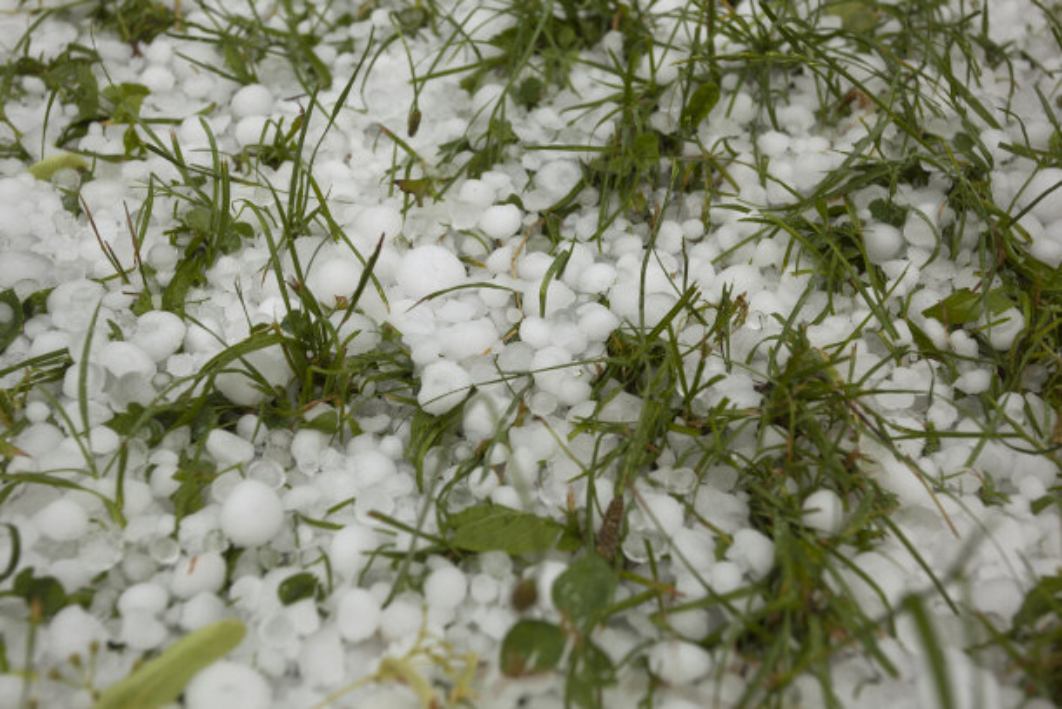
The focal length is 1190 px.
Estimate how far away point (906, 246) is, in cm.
26.2
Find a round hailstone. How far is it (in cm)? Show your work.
Location: (251, 385)
Edge pixels: (221, 392), (286, 359)
Apparent span = sqrt((286 - 221)**2 + (392 - 359)**2) = 73 px
True span ~ 1.4 cm
Distance = focal length * true span / apparent span = 1190 * 1.4 / 73 = 22.8 cm
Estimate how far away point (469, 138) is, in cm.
28.2
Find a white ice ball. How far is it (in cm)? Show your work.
Location: (251, 514)
Edge pixels: (241, 546), (262, 483)
Apparent span = sqrt((262 - 241)**2 + (546 - 483)**2) = 66 px
True span ~ 1.2 cm
Distance = focal length * true span / apparent span = 1190 * 1.2 / 66 = 21.6 cm
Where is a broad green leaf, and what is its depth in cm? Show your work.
Location: (504, 530)
Edge pixels: (450, 525), (561, 533)
Apparent span = sqrt((561 - 450)**2 + (533 - 525)**2) = 111 px
True span ~ 2.0 cm
Distance = focal length * true span / apparent span = 1190 * 2.0 / 111 = 21.4 cm
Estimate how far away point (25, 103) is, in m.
0.292
